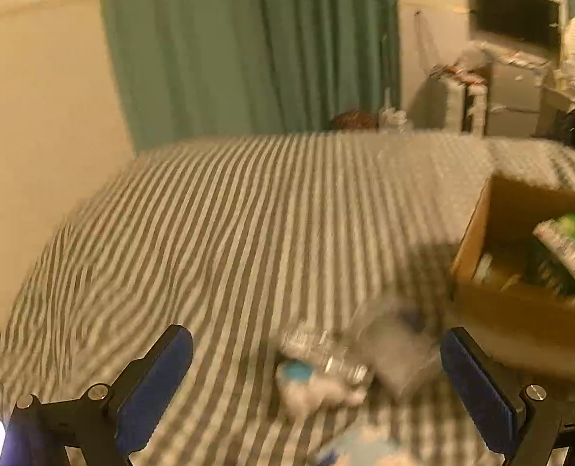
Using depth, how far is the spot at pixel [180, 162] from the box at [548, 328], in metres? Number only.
0.602
